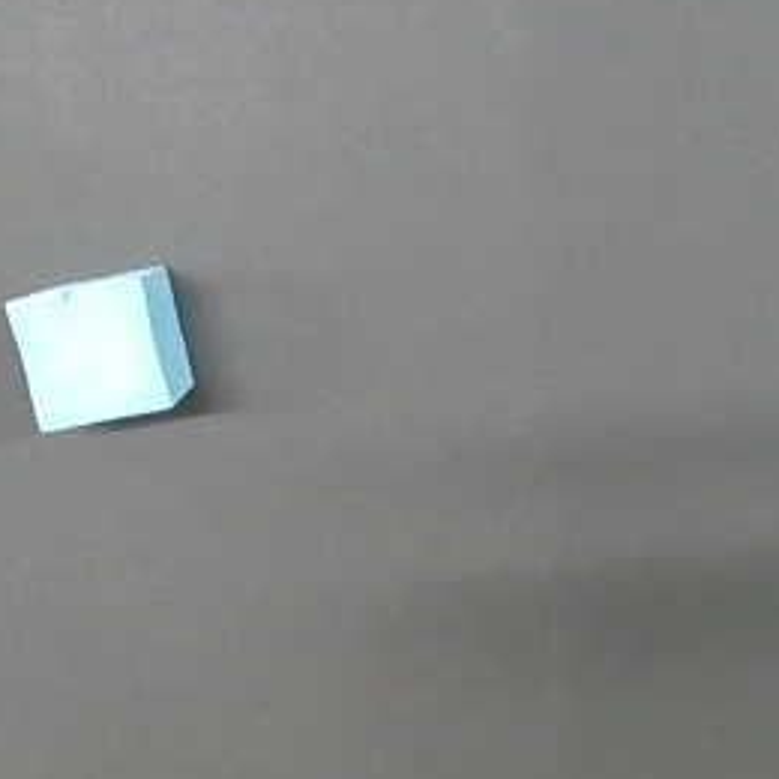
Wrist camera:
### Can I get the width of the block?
6.9cm

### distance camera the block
50.4cm

